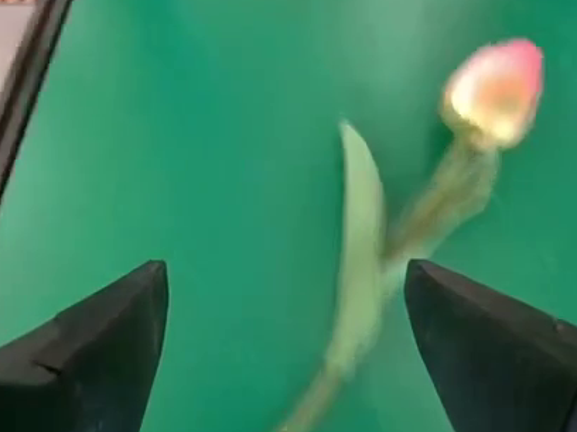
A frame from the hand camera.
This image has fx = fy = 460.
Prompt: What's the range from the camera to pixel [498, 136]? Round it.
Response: ~0.19 m.

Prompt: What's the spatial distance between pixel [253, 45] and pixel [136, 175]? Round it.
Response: ~0.08 m.

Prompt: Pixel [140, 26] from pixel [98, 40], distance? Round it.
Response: ~0.02 m.

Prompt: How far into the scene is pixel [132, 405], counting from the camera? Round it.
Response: ~0.08 m.

